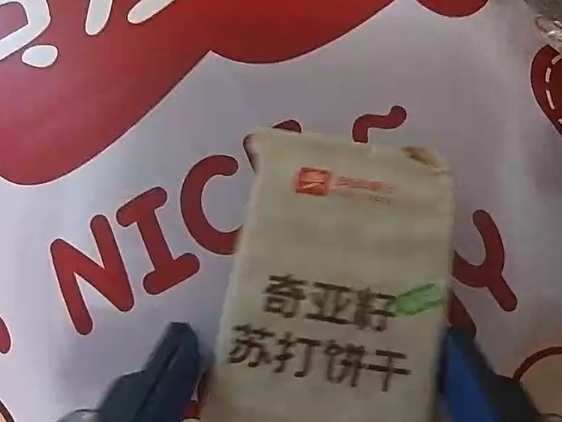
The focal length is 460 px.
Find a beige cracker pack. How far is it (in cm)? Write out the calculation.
Position in the image: (331, 295)
Endpoints: (218, 333), (436, 372)
Size in the image = sqrt((436 - 218)^2 + (372 - 333)^2) = 221 px
True size ≈ 5.6 cm
Depth = focal length * true size / size in the image = 460 * 5.6 / 221 = 11.7 cm
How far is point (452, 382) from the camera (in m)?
0.10
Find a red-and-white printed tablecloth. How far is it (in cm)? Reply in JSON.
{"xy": [14, 189], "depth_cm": 13.7}
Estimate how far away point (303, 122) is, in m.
0.15
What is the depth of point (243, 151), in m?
0.14
